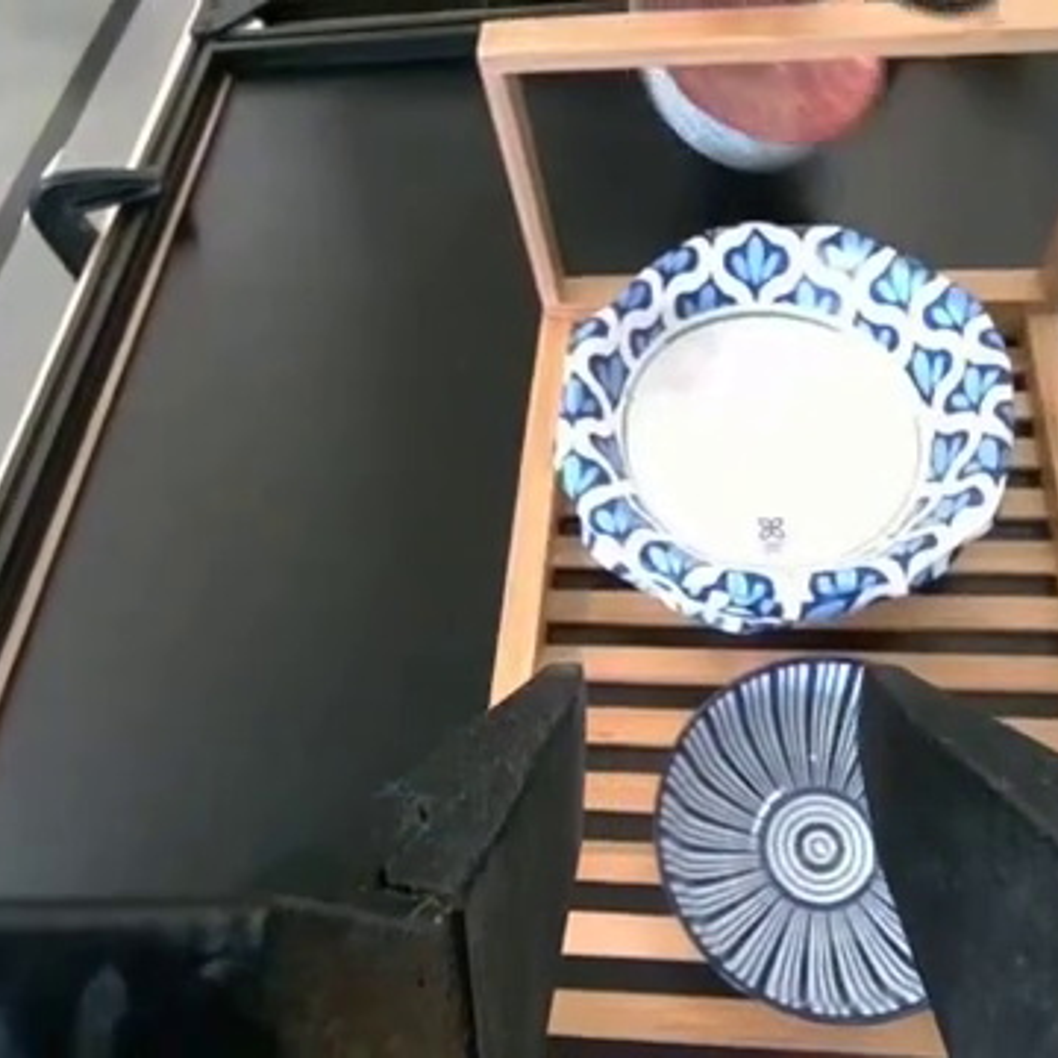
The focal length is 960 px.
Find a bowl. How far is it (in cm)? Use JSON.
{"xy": [789, 409], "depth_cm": 43.4}
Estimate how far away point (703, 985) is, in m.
0.345
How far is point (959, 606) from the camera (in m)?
0.407
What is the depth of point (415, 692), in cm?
41.3
